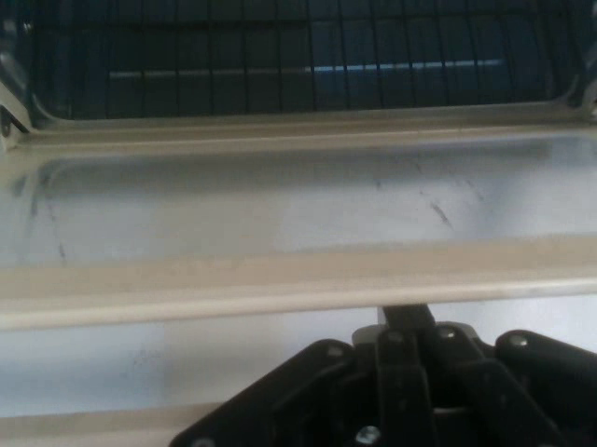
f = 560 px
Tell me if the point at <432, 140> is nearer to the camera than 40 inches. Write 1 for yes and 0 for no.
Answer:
1
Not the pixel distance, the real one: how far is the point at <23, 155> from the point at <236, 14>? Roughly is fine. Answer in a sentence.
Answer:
The point at <23, 155> and the point at <236, 14> sit about 7 inches from each other.
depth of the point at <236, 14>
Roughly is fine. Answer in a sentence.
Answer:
The point at <236, 14> is at a depth of 17 inches.
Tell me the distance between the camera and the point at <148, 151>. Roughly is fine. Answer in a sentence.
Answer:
The camera's distance to the point at <148, 151> comes out to 16 inches.
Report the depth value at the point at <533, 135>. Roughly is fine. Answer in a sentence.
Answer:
The z-distance from the camera to the point at <533, 135> is 17 inches.
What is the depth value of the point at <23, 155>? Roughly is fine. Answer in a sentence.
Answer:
The point at <23, 155> sits 15 inches from the camera.
